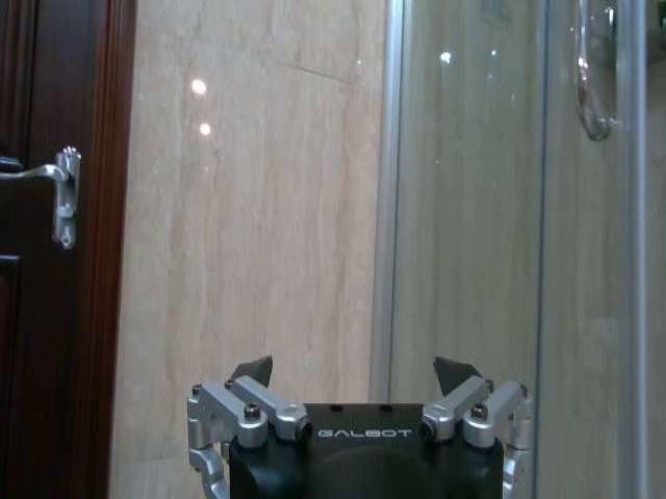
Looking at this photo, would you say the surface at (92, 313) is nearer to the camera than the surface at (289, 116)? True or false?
True

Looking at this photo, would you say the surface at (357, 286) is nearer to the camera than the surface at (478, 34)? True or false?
False

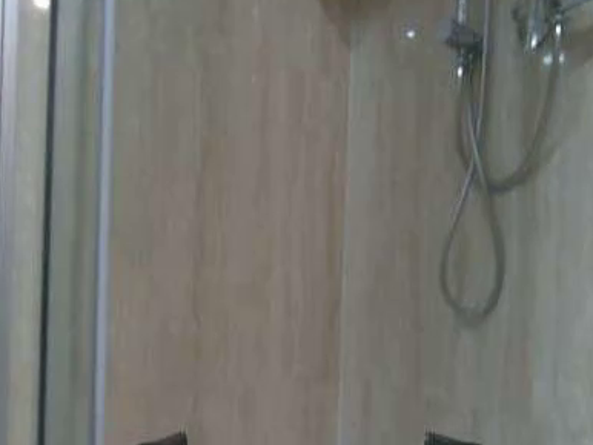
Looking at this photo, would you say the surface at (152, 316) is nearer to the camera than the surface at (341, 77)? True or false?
True

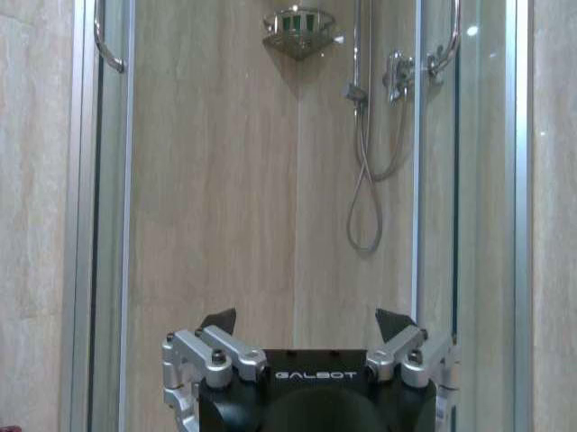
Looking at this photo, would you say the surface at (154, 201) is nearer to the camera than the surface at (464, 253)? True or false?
False

